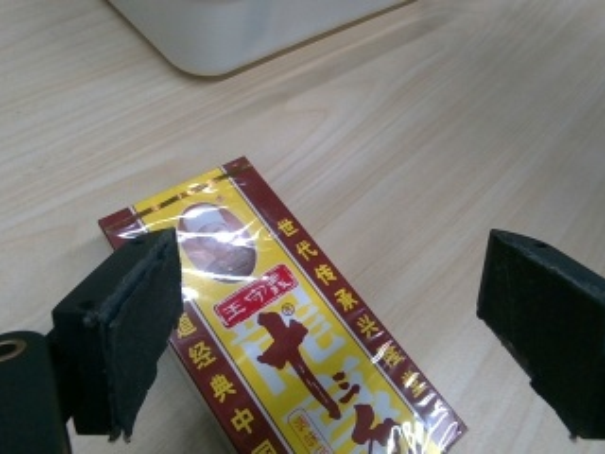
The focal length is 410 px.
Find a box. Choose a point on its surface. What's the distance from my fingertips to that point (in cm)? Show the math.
Where the fingertips would meet: at (332, 250), depth ≈ 11.2 cm
Box: at (312, 384), depth ≈ 11.8 cm
Ahead = object depth − fingertip depth = 11.8 − 11.2 = 0.6 cm
Right of the fingertips ≈ -0.5 cm
Down from the fingertips ≈ 3.9 cm
Total distance = √(ahead² + right² + down²) = √(0.6² + (-0.5)² + 3.9²) = 4.0 cm
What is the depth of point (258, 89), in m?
0.215
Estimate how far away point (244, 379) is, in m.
0.116
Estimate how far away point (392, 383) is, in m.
0.123
